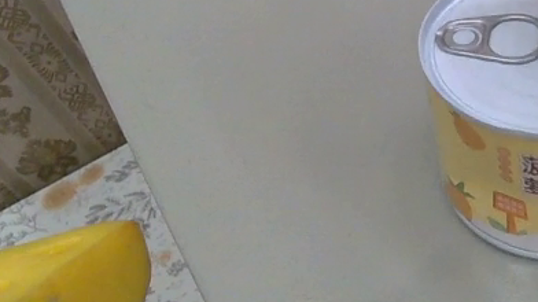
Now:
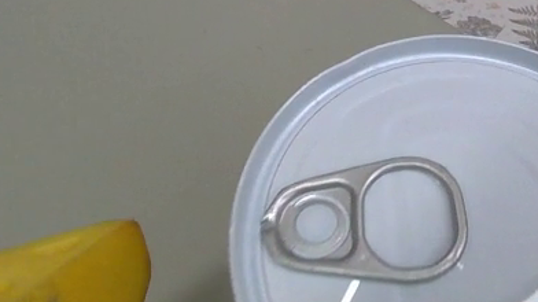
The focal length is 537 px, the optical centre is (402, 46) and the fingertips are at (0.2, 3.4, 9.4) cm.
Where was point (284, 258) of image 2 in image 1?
[446, 48]
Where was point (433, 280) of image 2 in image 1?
[527, 63]
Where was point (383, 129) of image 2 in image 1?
[506, 3]
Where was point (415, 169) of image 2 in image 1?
[522, 20]
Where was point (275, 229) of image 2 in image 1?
[441, 37]
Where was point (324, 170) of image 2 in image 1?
[471, 16]
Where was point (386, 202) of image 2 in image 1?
[504, 33]
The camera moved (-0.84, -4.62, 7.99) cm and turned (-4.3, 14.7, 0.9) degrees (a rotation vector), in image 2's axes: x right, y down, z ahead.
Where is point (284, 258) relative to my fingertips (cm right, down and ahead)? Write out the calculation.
In image 1: (446, 48)
Lens distortion: small
Corrected for the turn = (446, 48) rotated by (4.3, -14.7, -0.9) degrees = (307, 8)
Shift in y = 8 - 258 = -250 px
Pixels from centre = 8 - 46 = -38 px
Depth = (focal length * move down - pixels from centre * move ahead) / shift = (537 * (-4.62) - (-38) * 7.99) / (-250) = (-2480.94 - (-303.62)) / (-250) = -2177.32 / (-250) = 8.7 cm
Right of the camera = (x - centre x) * depth / focal length = (284 - 402) * 8.7 / 537 = -1.9 cm
Down from the camera = (y - centre y) * depth / focal length = (258 - 46) * 8.7 / 537 = 3.4 cm
From the fingertips = (right, down, depth) - fingertips = (-1.9, 3.4, 8.7) - (0.2, 3.4, 9.4) = (-2.1, 0.0, -0.7) cm
Between the fingers? maybe
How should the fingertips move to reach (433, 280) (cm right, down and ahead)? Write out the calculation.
In image 1: (527, 63)
Lens distortion: small
Corrected for the turn = (527, 63) rotated by (4.3, -14.7, -0.9) degrees = (387, 22)
Shift in y = 22 - 280 = -258 px
Pixels from centre = 22 - 46 = -24 px
Depth = (focal length * move down - pixels from centre * move ahead) / shift = (537 * (-4.62) - (-24) * 7.99) / (-258) = (-2480.94 - (-191.76)) / (-258) = -2289.18 / (-258) = 8.9 cm
Right of the camera = (x - centre x) * depth / focal length = (433 - 402) * 8.9 / 537 = 0.5 cm
Down from the camera = (y - centre y) * depth / focal length = (280 - 46) * 8.9 / 537 = 3.9 cm
From the fingertips = (right, down, depth) - fingertips = (0.5, 3.9, 8.9) - (0.2, 3.4, 9.4) = (0.3, 0.5, -0.5) cm
Between the fingers? yes
